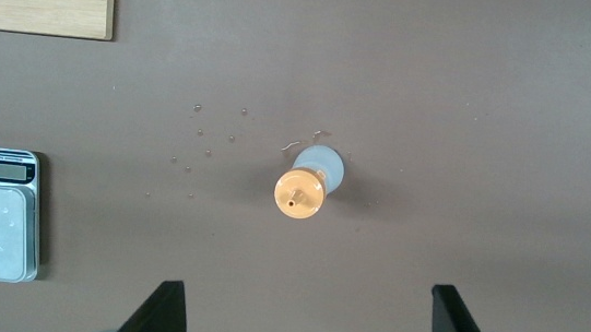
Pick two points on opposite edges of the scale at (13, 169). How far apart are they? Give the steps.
Real size ≈ 19.8 cm
Opposite edges: (13, 150), (13, 282)
Size in pixels = 282 − 150 = 132 px
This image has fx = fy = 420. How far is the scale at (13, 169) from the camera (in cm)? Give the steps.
Depth = focal length × real size / size in pixels = 420 × 19.8 / 132 = 63.0 cm
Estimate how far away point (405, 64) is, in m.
0.584
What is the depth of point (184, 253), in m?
0.640
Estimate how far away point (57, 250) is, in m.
0.658
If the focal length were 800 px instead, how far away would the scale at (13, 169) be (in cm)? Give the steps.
Depth = focal length × real size / size in pixels = 800 × 19.8 / 132 = 120.0 cm
